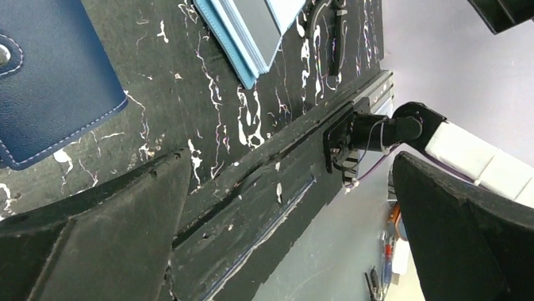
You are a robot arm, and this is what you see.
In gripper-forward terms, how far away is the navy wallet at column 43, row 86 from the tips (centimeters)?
About 3.5 cm
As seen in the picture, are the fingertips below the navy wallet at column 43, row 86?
Yes
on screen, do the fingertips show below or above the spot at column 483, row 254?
Above
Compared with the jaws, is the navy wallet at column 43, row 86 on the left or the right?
Left
